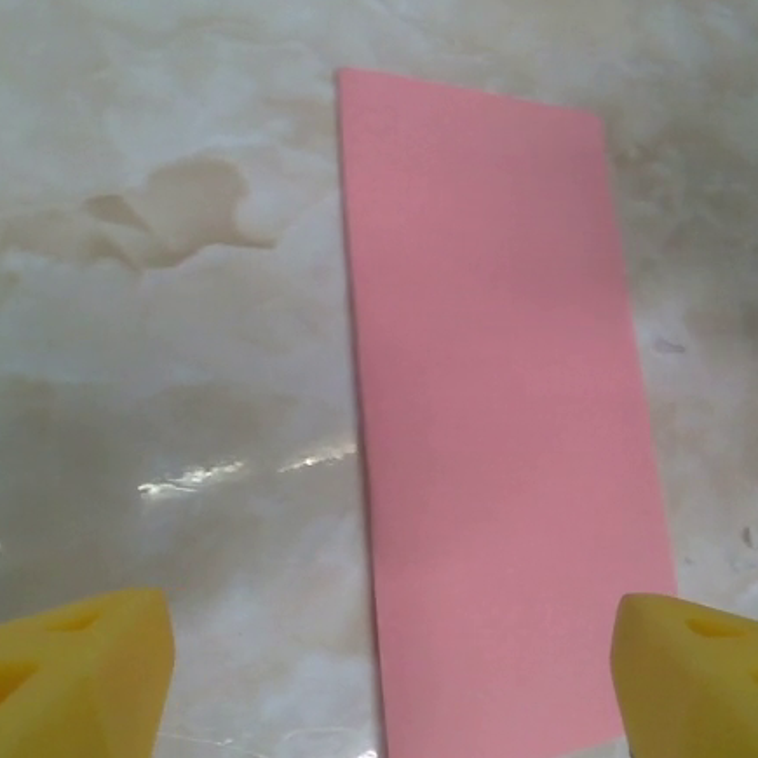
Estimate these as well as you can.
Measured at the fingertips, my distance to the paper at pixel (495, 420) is 112 millimeters.
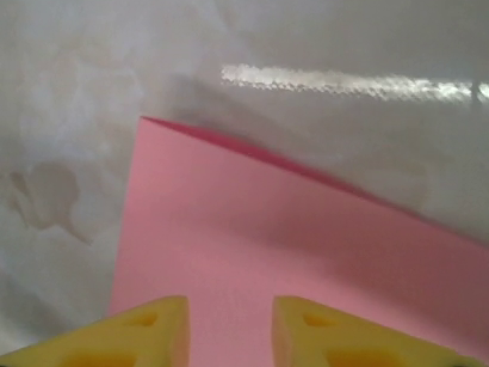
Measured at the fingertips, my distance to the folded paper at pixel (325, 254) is 27 millimeters.
